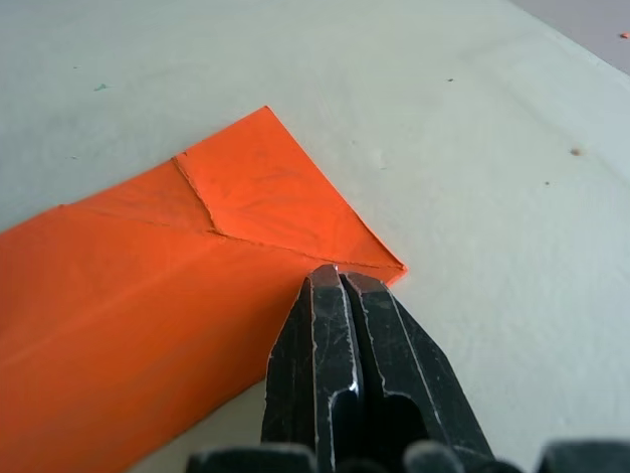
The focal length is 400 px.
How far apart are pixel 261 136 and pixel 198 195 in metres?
0.036

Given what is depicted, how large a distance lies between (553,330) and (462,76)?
0.103m

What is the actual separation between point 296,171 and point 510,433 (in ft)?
0.301

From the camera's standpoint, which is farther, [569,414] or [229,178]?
[229,178]

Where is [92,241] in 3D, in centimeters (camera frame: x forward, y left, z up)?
(11.1, 6.3, -0.1)

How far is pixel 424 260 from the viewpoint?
11.4cm

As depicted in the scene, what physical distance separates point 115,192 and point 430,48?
0.136 metres

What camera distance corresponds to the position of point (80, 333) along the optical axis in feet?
0.320

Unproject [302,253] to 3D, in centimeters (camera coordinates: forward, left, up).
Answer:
(11.0, 0.3, -0.5)

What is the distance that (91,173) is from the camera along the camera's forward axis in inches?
5.25

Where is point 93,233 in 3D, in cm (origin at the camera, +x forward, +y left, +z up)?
(11.2, 6.4, 0.1)

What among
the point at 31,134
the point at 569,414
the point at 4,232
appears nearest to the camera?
the point at 569,414

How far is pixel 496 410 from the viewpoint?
91 millimetres

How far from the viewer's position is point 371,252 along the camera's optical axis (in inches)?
4.45

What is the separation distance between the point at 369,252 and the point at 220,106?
8.3 cm

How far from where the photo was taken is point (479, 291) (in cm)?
10.9

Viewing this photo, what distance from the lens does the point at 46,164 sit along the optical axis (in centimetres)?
13.6

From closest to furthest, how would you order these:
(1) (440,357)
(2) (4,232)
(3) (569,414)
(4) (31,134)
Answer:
1. (1) (440,357)
2. (3) (569,414)
3. (2) (4,232)
4. (4) (31,134)

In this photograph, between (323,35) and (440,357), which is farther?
(323,35)

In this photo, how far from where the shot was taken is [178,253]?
109 millimetres

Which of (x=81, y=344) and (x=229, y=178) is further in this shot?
(x=229, y=178)

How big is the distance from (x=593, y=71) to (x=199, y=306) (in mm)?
171

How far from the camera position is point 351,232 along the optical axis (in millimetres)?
116
